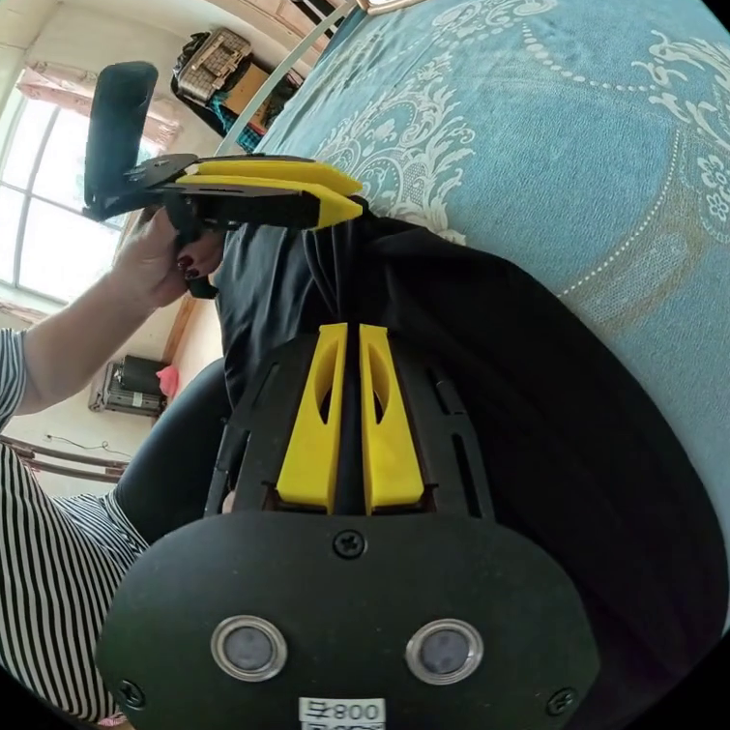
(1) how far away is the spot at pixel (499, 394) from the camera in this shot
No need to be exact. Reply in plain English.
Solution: About 12 cm from the camera.
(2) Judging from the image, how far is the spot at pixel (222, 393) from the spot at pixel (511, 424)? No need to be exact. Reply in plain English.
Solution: ~31 cm
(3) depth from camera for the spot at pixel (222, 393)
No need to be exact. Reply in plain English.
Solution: 31 cm or so.
